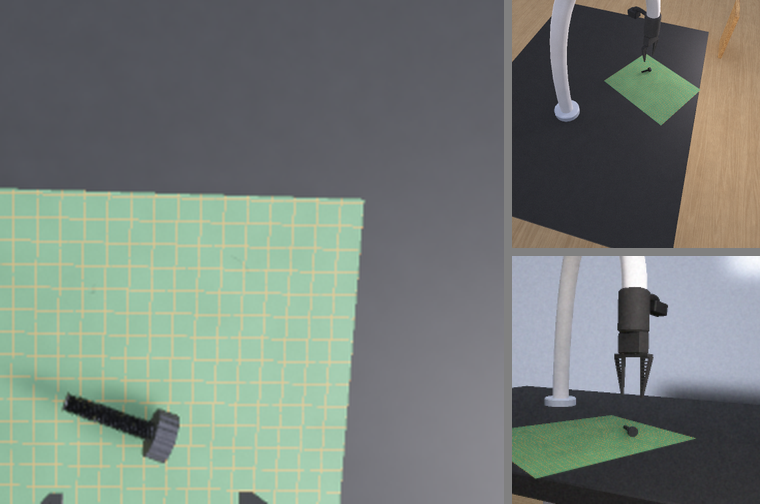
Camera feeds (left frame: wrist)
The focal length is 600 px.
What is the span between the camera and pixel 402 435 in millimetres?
261

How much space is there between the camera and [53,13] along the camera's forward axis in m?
0.216

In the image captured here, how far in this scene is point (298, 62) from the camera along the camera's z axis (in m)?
0.242

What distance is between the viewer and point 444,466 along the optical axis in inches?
10.47

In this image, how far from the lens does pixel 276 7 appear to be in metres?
0.239

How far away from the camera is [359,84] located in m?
0.249
